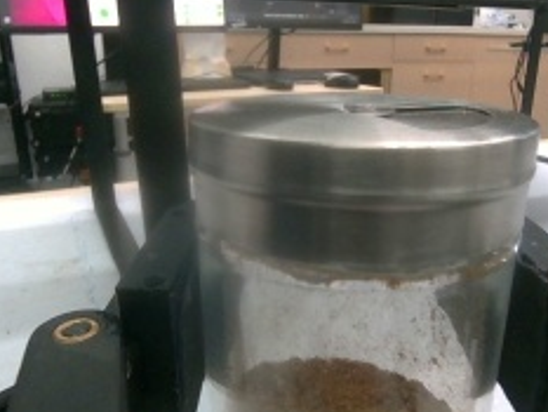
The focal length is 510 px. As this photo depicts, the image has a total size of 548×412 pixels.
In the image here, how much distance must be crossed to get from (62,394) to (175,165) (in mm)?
98

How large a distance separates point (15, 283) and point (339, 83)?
131.9cm

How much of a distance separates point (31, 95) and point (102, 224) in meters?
2.80

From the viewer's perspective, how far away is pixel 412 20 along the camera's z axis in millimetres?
2762

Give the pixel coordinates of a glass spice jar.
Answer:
(361, 309)

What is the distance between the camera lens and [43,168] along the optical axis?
2570 millimetres

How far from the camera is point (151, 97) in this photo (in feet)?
0.46

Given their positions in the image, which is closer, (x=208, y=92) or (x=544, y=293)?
(x=544, y=293)

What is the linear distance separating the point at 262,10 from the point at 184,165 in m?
1.57

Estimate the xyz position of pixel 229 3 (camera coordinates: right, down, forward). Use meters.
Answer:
(-0.136, -0.616, 1.557)

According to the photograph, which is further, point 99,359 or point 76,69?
point 76,69

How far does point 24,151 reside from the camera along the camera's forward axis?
2.53 m

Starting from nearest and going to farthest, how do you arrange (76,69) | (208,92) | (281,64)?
(76,69) < (208,92) < (281,64)

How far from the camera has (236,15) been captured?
1581 mm

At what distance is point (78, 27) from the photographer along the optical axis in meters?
0.31

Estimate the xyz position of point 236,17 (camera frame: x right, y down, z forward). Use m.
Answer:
(-0.116, -0.583, 1.583)

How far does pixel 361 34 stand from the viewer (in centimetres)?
262.9

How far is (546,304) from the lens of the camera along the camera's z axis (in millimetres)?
69
